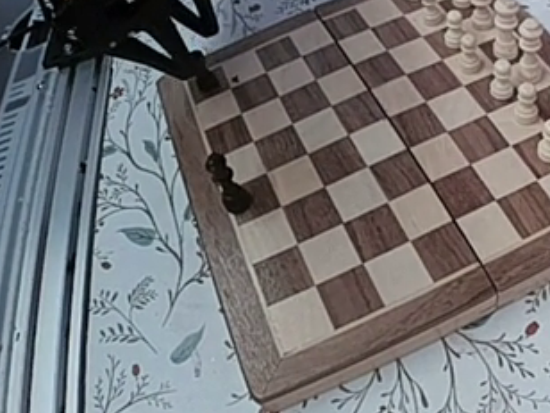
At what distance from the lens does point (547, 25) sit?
0.440 m

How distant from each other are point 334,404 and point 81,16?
0.928ft

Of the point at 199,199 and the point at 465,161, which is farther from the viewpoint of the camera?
the point at 199,199

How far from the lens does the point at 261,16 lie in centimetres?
53.9

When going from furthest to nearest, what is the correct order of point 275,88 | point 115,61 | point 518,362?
point 115,61 → point 275,88 → point 518,362

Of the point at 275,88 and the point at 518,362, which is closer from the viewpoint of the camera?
the point at 518,362

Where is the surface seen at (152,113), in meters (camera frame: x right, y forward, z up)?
(-0.103, 0.503, 0.078)

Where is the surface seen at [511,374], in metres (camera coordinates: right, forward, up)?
(0.128, 0.307, -0.093)

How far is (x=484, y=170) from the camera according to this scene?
0.354 meters

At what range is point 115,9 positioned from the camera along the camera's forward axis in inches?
14.34

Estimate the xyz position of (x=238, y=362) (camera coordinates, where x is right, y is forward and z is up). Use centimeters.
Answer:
(-2.2, 35.7, -9.3)

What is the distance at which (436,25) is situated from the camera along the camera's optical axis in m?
0.437

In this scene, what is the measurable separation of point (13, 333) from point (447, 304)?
0.301 m

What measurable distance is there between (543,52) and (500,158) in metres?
0.102

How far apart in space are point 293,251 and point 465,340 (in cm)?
11.3

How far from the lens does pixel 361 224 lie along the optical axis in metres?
0.358

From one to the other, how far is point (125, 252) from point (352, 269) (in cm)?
17.2

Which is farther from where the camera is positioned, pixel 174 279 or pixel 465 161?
pixel 174 279

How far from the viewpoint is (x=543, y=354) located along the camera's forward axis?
0.307 meters

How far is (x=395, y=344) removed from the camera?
1.029 ft

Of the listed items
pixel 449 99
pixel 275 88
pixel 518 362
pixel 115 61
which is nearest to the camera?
pixel 518 362

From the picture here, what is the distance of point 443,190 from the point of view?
0.355m

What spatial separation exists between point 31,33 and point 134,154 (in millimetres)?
278
